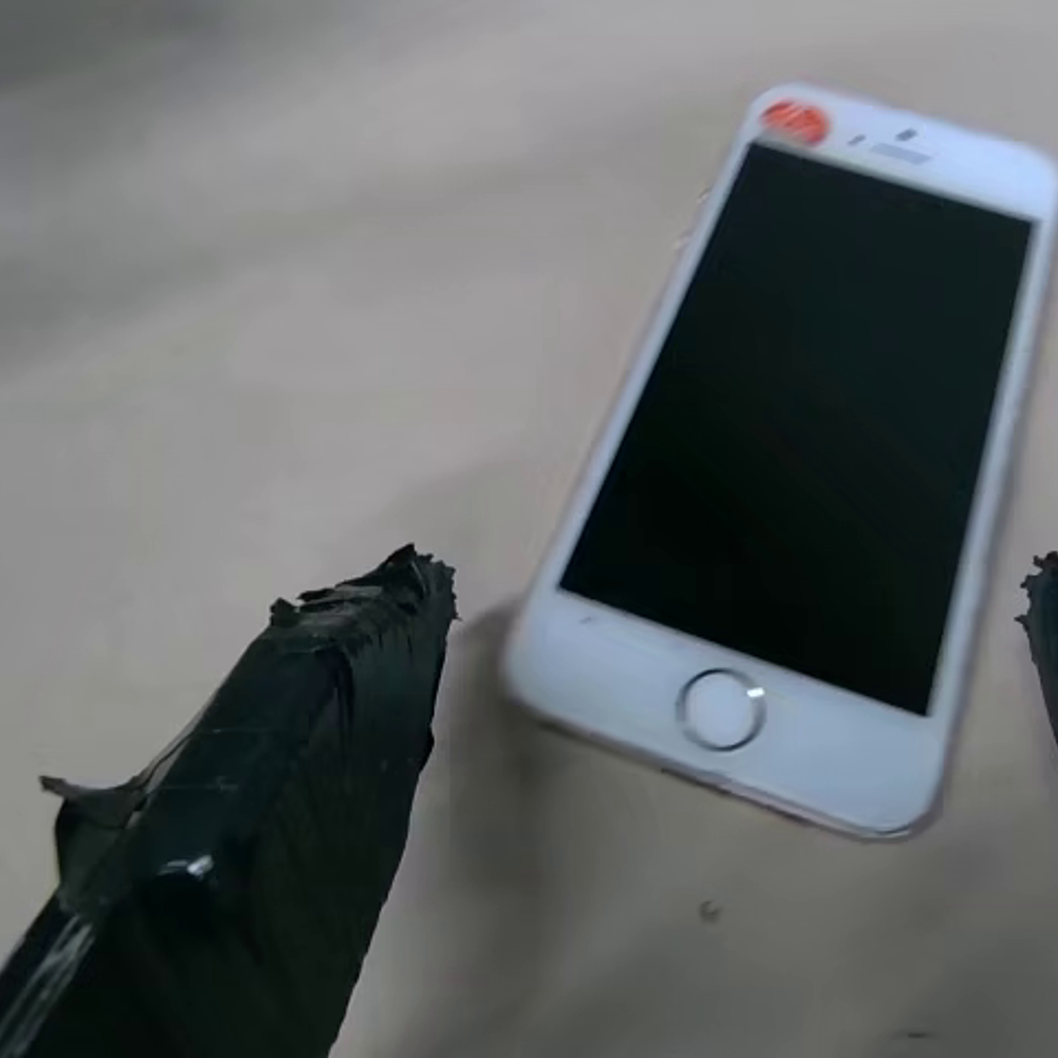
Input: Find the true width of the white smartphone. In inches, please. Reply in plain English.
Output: The estimated width of the white smartphone is 2 in.
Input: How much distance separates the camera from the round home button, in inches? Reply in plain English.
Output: The distance from the camera to the round home button is 4 in.
